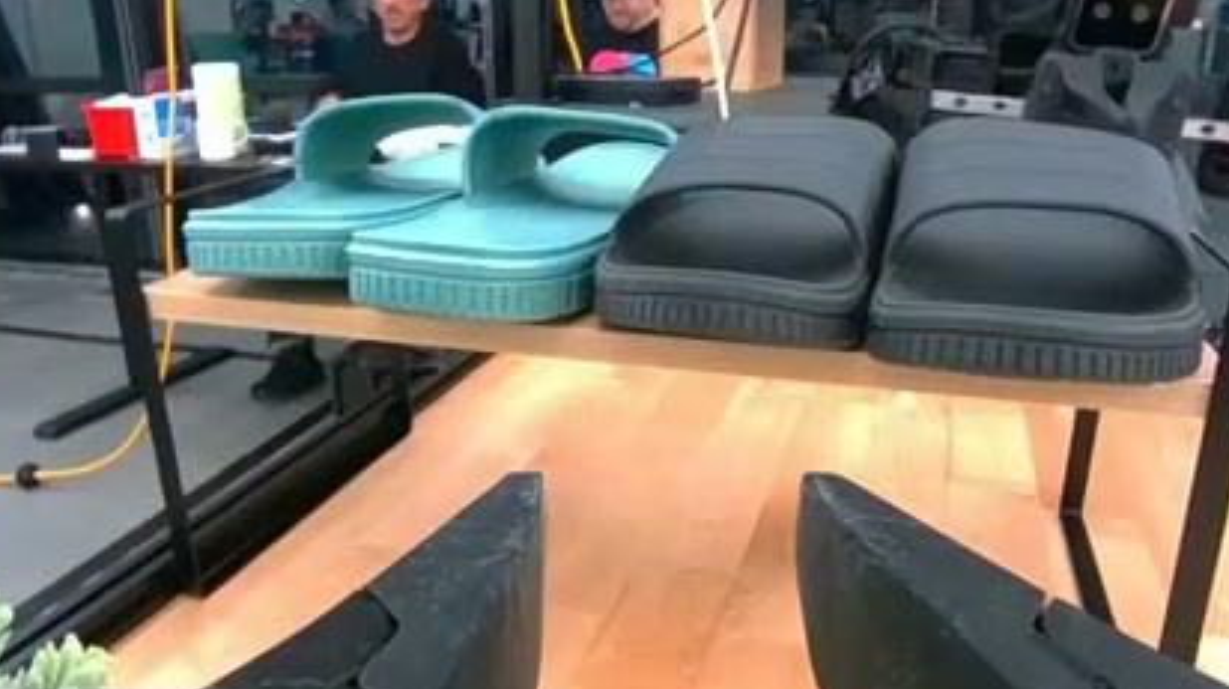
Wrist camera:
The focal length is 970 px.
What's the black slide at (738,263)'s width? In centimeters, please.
8.2 cm
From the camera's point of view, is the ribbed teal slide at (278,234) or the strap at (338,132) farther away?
the strap
